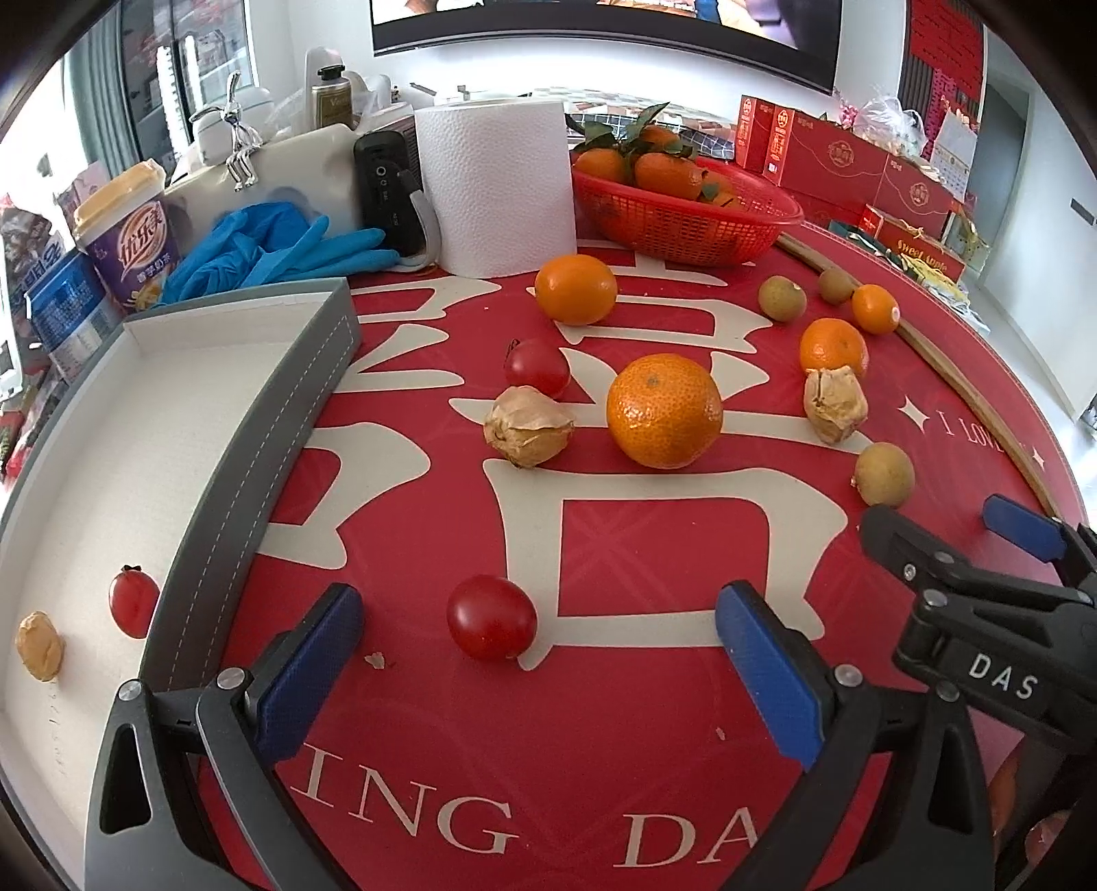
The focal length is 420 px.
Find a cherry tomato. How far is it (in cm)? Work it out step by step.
Location: (489, 614)
Endpoints: (447, 617), (536, 617)
Apparent size = 536 - 447 = 89 px
True size ~ 2.2 cm
Distance = focal length * true size / apparent size = 420 * 2.2 / 89 = 10.4 cm
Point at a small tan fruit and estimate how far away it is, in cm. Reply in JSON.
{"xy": [782, 298], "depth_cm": 18.2}
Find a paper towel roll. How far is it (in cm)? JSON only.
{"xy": [493, 159], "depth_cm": 16.1}
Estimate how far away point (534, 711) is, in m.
0.096
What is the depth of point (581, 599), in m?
0.115
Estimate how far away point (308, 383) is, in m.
0.143
